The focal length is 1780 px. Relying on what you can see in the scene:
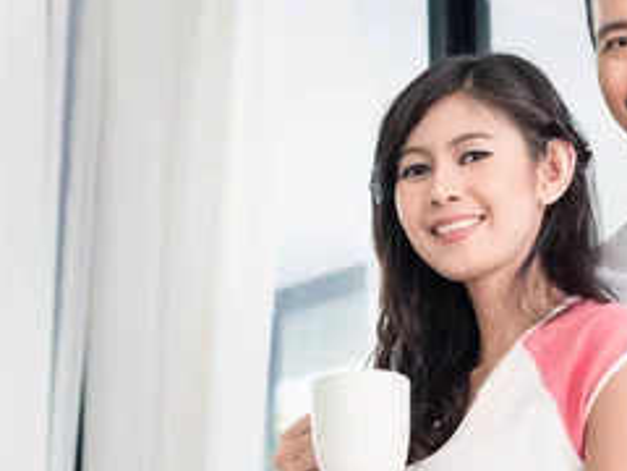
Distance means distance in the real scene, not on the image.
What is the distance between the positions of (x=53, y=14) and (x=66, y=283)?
564 millimetres

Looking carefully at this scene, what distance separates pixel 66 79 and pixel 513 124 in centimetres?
231

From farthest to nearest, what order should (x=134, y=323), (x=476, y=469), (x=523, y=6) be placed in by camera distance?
(x=134, y=323)
(x=523, y=6)
(x=476, y=469)

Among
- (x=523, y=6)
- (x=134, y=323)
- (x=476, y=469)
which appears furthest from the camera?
(x=134, y=323)

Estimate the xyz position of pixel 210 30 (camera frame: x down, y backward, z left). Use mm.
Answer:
(-399, -3490, 200)

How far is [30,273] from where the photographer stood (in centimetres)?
358

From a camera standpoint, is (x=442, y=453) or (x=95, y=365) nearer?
(x=442, y=453)

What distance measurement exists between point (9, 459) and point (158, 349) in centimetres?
35

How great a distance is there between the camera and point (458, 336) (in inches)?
66.9

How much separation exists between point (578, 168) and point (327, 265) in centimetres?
166

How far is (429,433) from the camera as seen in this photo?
5.36ft

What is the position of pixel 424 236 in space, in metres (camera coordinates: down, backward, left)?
(0.00, -1.62, -0.10)

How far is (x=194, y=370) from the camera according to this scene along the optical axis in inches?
132

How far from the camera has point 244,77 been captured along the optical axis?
11.2ft

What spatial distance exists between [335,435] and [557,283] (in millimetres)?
320

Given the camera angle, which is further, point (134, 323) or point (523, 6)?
point (134, 323)

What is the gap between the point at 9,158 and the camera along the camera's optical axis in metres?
3.62

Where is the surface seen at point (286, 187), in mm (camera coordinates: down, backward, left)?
(-95, -3517, 53)

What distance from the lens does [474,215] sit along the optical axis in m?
1.61

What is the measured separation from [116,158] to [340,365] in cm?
81

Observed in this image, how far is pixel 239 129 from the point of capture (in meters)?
3.38

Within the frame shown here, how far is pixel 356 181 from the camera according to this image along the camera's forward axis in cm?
336

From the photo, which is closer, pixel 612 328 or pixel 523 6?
pixel 612 328
